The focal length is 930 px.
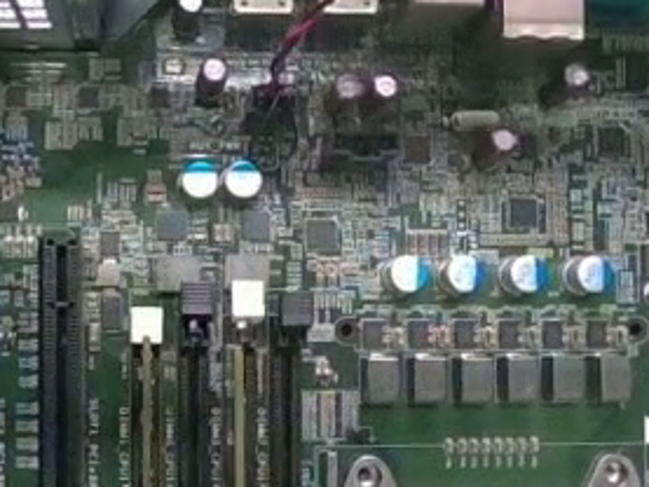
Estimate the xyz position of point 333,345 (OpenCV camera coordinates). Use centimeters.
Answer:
(0.2, 2.3, 20.9)

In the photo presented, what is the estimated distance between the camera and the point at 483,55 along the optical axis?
0.689 ft

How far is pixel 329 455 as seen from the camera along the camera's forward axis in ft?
0.676

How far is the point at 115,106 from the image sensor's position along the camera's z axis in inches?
8.08

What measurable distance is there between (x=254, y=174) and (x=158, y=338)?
0.042 m

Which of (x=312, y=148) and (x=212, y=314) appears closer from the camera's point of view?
(x=212, y=314)

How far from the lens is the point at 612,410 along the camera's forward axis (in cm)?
22.0

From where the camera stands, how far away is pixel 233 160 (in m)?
0.209

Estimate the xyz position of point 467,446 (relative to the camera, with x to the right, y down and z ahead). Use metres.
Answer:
(0.031, 0.046, 0.213)

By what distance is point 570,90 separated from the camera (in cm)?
21.6

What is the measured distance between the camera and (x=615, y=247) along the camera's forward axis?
0.733 feet

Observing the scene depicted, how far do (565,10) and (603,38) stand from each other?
0.037 meters

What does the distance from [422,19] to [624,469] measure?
0.360 ft

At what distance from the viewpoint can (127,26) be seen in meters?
0.206

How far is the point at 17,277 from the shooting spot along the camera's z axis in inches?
7.79

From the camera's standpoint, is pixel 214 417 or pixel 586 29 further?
pixel 586 29

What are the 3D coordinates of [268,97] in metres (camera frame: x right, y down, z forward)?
(-0.012, -0.030, 0.195)

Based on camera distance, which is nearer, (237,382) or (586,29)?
(237,382)

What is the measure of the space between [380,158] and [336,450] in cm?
6.5

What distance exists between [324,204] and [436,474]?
0.065m
